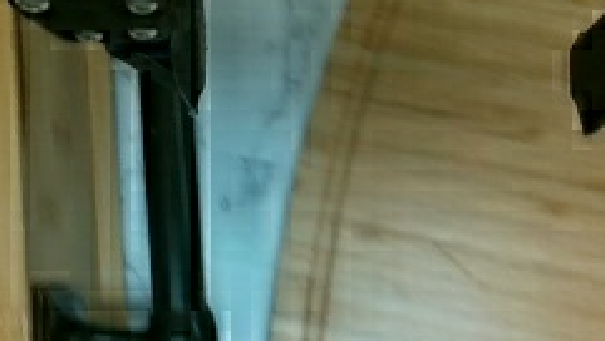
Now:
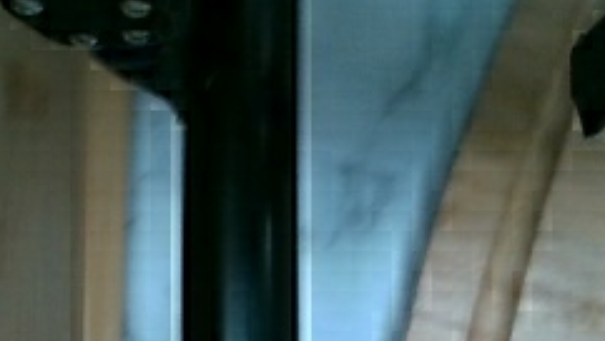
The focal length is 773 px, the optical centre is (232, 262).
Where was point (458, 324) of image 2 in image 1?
[307, 244]
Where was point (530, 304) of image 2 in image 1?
[345, 230]
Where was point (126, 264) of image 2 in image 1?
[121, 226]
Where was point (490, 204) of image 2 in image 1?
[321, 177]
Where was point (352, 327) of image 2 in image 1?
[254, 253]
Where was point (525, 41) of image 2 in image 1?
[335, 85]
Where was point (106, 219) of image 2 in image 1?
[108, 201]
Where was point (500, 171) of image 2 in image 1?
[326, 158]
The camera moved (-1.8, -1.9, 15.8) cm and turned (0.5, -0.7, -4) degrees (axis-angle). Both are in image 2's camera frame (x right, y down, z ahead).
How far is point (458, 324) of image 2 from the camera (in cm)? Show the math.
Match in image 1: (307, 244)
Lens distortion: small
Corrected for the turn = (307, 244) rotated by (-0.5, 0.7, 4) degrees = (317, 256)
Shift in x = 317 - 458 = -141 px
Pixels from centre = 317 - 232 = 85 px
Depth = (focal length * move right - pixels from centre * move ahead) / shift = (773 * (-1.8) - 85 * 15.8) / (-141) = (-1391.4 - 1343) / (-141) = -2734.4 / (-141) = 19.4 cm
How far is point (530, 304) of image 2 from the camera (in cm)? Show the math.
Match in image 1: (345, 230)
Lens distortion: small
Corrected for the turn = (345, 230) rotated by (-0.5, 0.7, 4) degrees = (356, 245)
Shift in x = 356 - 530 = -174 px
Pixels from centre = 356 - 232 = 124 px
Depth = (focal length * move right - pixels from centre * move ahead) / shift = (773 * (-1.8) - 124 * 15.8) / (-174) = (-1391.4 - 1959.2) / (-174) = -3350.6 / (-174) = 19.3 cm
